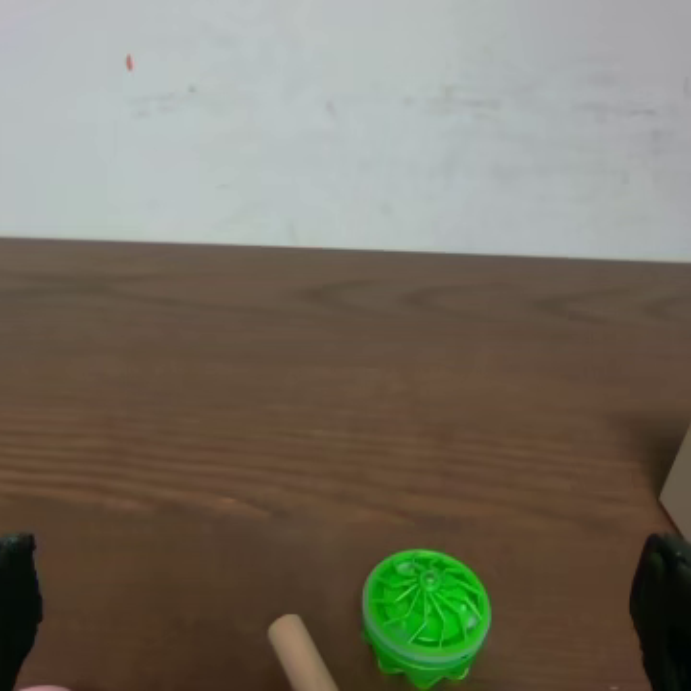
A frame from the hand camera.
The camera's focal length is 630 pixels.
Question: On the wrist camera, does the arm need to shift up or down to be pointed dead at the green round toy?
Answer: down

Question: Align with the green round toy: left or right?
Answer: right

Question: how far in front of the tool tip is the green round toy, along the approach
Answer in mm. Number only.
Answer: 101

